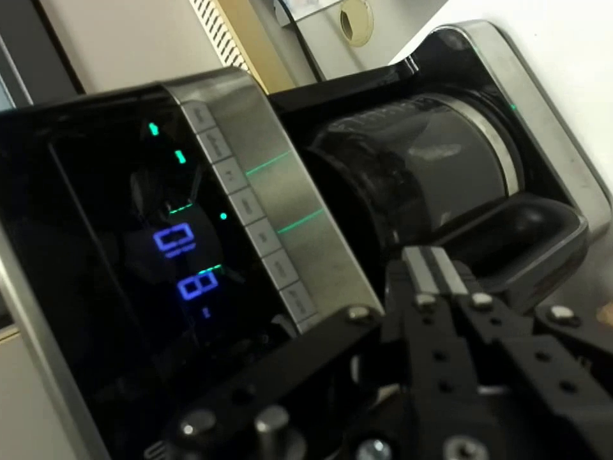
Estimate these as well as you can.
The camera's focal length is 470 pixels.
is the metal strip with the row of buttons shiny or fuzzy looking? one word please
shiny
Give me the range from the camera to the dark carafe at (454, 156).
About 29.8 cm.
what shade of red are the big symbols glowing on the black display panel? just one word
blue
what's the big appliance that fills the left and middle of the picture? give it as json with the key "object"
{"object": "coffee maker"}
